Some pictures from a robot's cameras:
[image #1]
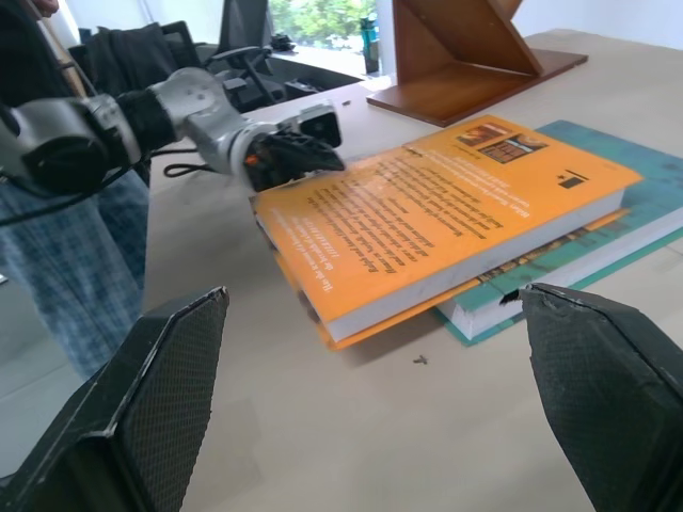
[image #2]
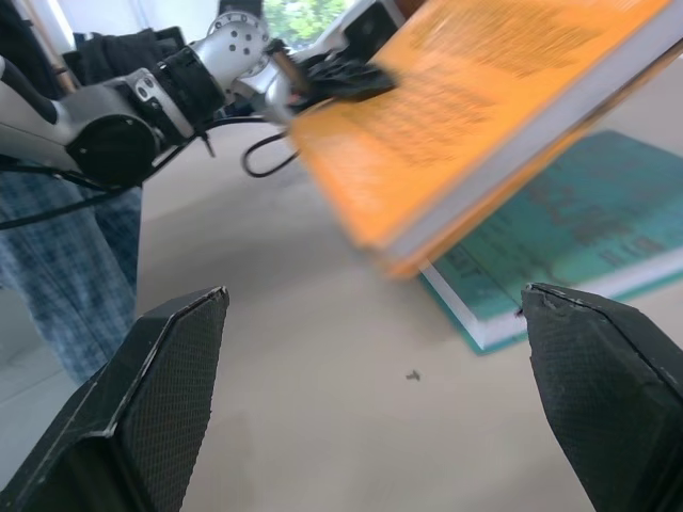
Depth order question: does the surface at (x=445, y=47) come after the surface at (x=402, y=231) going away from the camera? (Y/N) Y
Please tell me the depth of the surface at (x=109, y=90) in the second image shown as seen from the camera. 351 mm
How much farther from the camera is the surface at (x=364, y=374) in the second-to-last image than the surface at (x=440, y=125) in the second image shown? 34 mm
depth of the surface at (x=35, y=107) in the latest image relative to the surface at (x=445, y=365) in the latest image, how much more 49 mm
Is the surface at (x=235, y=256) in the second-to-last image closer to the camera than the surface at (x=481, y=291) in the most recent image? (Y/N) N
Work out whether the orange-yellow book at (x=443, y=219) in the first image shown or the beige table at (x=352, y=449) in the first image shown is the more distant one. The orange-yellow book
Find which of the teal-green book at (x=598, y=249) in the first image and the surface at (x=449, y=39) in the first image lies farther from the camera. The surface at (x=449, y=39) in the first image
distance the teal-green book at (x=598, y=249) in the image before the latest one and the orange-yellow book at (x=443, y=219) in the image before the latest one 98 mm
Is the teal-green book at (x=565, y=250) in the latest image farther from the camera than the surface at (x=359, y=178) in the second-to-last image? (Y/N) N
